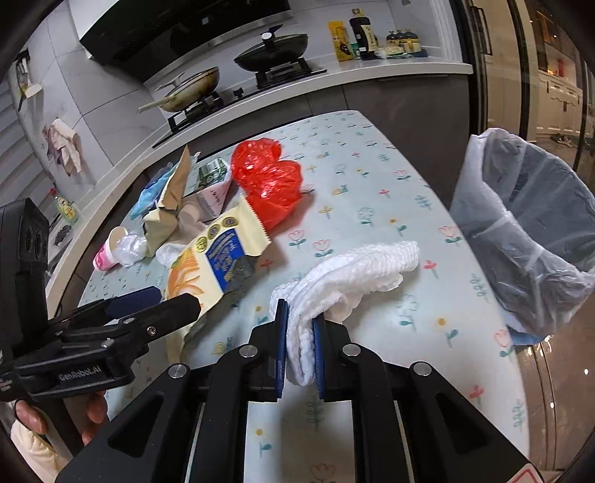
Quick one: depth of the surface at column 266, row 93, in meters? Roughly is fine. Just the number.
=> 0.59
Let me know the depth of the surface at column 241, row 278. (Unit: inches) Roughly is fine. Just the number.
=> 7
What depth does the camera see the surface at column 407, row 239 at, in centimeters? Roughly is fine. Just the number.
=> 17
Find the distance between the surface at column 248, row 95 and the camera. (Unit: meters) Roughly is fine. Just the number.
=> 0.67
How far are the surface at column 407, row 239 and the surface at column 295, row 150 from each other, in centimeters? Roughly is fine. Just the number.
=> 26
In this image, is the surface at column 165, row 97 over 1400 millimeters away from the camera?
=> No.
